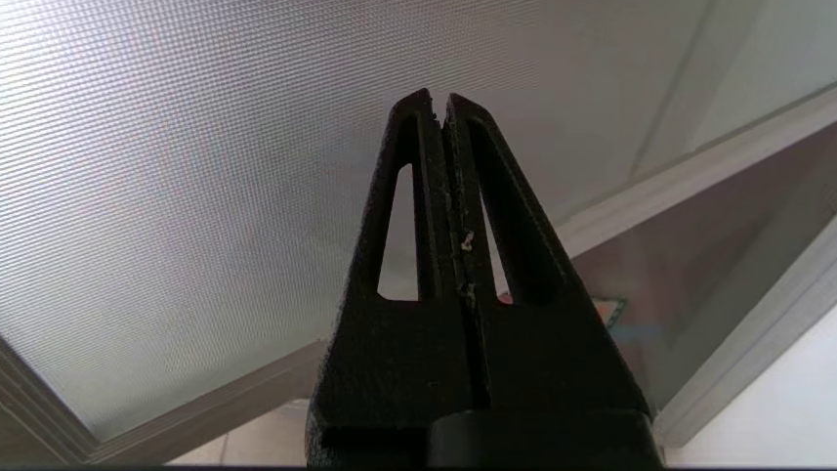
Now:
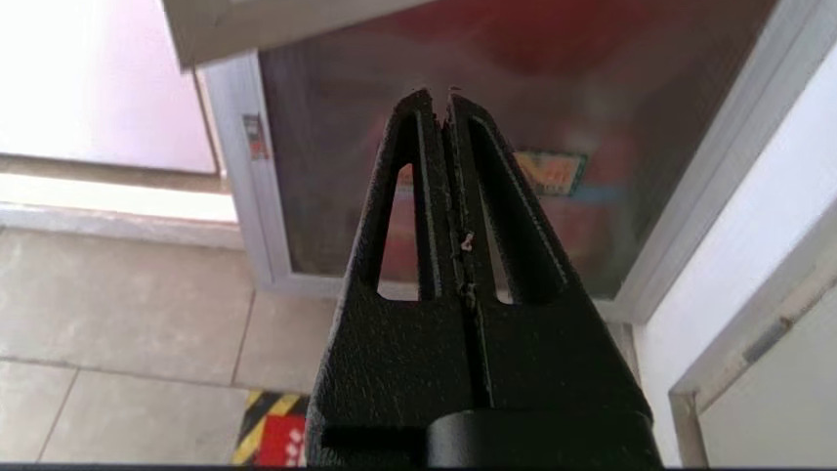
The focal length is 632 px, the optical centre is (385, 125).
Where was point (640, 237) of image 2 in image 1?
[683, 372]
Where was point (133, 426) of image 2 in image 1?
out of view
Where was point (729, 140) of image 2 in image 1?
[803, 289]
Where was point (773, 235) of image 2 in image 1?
out of view
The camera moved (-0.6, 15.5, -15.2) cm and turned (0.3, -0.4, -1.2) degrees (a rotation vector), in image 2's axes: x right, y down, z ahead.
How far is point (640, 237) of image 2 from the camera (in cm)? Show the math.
In image 1: (683, 372)
Lens distortion: small
Without the rotation = (683, 372) rotated by (-0.3, 0.4, 1.2) degrees = (684, 383)
Disparity in y = 383 − 237 = 146 px
Pixels from centre = 383 − 125 = 258 px
Depth = (focal length × move down − pixels from centre × move ahead) ÷ disparity = (632 × 15.5 − 258 × (-15.2)) ÷ 146 = (9796 − (-3921.6)) ÷ 146 = 13717.6 ÷ 146 = 94.0 cm
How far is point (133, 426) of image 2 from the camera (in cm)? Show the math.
In image 1: out of view, so can't triangulate
Depth by eye ≈ 110.9 cm
